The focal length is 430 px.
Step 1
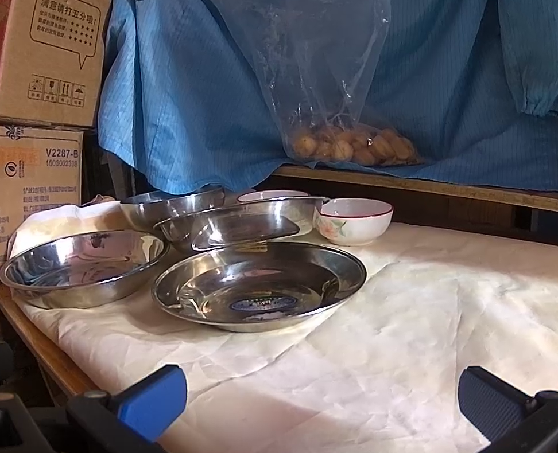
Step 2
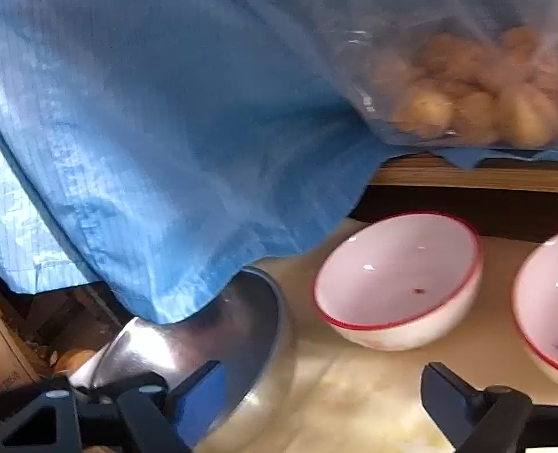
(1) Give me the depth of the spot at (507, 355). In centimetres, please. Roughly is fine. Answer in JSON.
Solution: {"result_cm": 16}
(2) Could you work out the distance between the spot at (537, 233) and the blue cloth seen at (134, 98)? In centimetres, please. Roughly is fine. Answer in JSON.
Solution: {"result_cm": 24}
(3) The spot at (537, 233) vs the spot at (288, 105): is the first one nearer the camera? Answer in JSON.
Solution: {"result": true}
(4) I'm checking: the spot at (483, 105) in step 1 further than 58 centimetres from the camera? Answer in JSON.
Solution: {"result": false}
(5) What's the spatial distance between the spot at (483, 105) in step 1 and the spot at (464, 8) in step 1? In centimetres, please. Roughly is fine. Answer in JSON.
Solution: {"result_cm": 12}
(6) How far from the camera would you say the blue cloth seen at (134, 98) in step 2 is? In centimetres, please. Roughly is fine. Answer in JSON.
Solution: {"result_cm": 23}
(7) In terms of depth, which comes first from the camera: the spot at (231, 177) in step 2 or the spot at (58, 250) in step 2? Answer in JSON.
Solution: {"result": "spot at (58, 250) in step 2"}
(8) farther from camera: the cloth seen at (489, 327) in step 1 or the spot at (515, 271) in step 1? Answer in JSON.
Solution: {"result": "spot at (515, 271) in step 1"}
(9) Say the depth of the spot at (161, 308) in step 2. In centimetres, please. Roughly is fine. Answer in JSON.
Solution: {"result_cm": 23}
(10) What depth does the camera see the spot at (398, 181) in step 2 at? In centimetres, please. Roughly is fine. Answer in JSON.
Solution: {"result_cm": 22}
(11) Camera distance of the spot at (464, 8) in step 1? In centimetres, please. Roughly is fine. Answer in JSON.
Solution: {"result_cm": 41}
